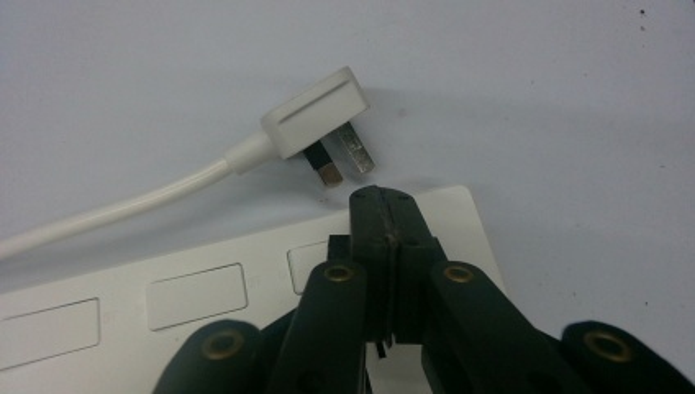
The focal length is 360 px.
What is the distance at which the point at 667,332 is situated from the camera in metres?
0.127

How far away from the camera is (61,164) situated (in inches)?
5.81

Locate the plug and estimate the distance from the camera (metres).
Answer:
(317, 123), 0.116 metres

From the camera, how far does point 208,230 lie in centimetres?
13.9

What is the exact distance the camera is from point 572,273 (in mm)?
133

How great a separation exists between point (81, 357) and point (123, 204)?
4.8cm

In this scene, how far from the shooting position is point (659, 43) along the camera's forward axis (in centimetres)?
16.4

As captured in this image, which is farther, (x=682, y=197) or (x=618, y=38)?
(x=618, y=38)

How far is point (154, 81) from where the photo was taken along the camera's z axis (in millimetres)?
159

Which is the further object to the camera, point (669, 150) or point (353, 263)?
point (669, 150)

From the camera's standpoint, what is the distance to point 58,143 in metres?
0.150

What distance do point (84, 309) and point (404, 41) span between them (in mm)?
160

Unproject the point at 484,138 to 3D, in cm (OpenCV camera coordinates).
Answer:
(5.8, -2.4, 15.0)

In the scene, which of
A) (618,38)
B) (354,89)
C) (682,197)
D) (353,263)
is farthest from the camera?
(618,38)

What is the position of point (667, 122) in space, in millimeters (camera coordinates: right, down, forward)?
(138, -32, 152)

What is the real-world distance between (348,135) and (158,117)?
0.280 ft

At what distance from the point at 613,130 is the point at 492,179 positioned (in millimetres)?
59

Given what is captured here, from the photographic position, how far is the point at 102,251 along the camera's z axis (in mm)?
137
